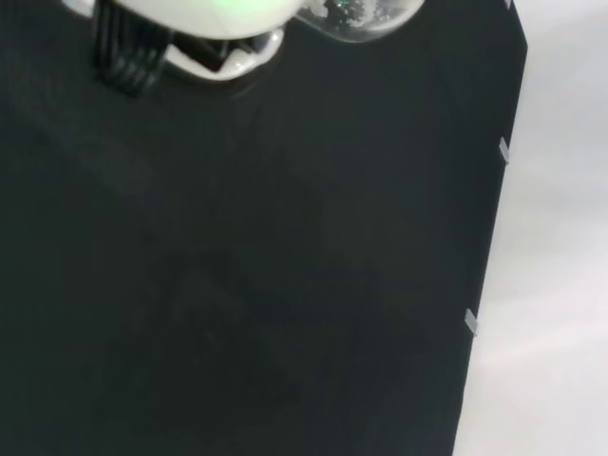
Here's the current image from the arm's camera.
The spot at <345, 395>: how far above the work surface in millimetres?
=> Its height is 0 mm.
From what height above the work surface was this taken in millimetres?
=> The camera is at 287 mm.
